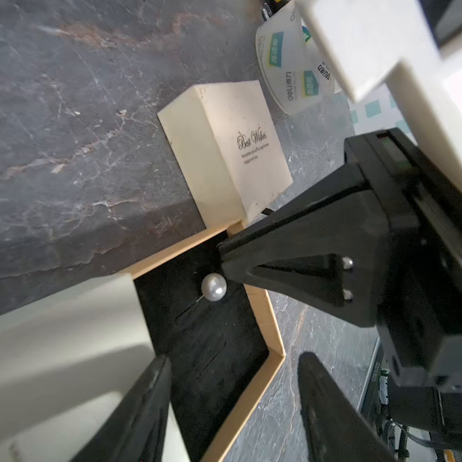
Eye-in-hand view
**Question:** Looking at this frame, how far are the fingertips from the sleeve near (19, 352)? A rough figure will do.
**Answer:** 0.07 metres from the fingertips.

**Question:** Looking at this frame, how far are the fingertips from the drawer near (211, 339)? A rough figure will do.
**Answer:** 0.04 metres from the fingertips.

